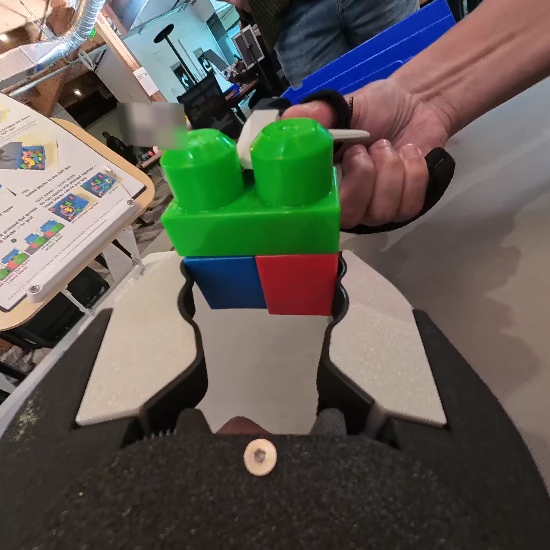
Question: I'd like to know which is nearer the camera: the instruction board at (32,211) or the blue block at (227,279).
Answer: The blue block, by the look of it.

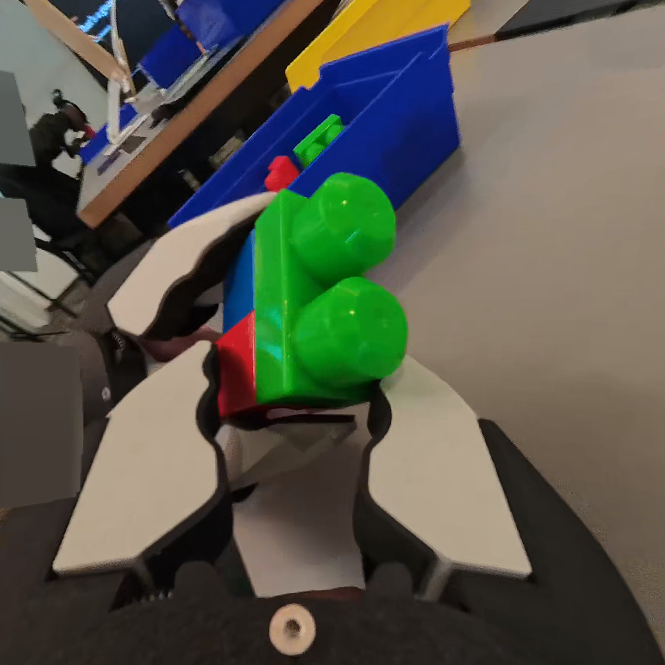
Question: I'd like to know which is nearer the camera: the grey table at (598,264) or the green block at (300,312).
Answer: The green block, by the look of it.

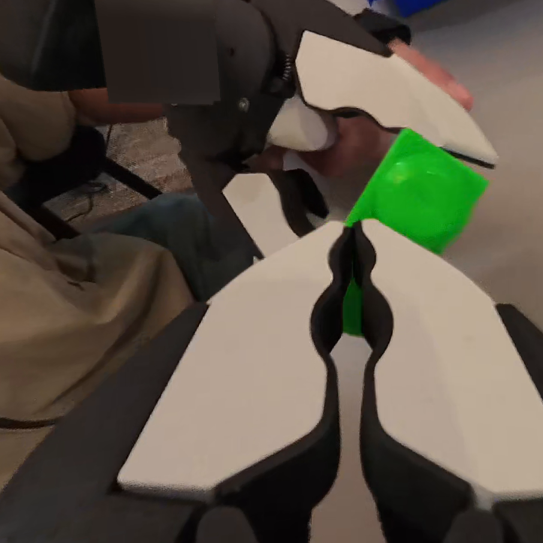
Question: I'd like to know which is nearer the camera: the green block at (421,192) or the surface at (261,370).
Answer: The surface at (261,370), by the look of it.

